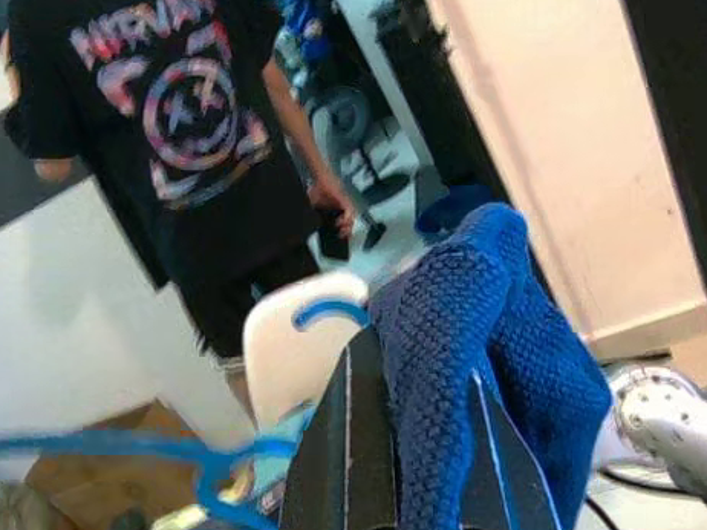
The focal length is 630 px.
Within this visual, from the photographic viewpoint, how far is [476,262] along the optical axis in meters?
0.08

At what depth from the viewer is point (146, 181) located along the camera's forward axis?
1.14 meters

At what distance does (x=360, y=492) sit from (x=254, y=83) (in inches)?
45.77

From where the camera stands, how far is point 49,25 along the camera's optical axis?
3.292 feet

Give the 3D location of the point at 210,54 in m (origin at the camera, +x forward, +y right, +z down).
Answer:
(1.089, -0.251, -0.370)

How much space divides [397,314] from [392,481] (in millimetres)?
22

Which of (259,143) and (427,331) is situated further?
(259,143)

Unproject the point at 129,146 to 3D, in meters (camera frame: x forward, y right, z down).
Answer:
(1.113, -0.401, -0.212)

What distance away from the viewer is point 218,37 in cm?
108.9

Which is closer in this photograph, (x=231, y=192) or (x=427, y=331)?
(x=427, y=331)

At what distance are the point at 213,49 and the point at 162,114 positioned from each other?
0.471 feet

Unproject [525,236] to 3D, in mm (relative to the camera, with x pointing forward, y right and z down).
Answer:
(110, 30, -5)

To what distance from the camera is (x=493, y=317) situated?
0.08 m

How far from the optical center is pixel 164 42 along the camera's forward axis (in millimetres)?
1053

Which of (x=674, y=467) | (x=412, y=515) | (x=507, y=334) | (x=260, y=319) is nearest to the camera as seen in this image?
(x=412, y=515)

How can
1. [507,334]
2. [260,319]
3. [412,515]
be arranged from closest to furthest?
1. [412,515]
2. [507,334]
3. [260,319]

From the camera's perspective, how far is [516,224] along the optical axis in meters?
0.11

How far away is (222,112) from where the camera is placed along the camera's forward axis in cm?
112.4

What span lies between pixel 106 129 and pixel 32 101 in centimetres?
12.2

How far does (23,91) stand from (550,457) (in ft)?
3.73

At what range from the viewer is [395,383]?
79mm
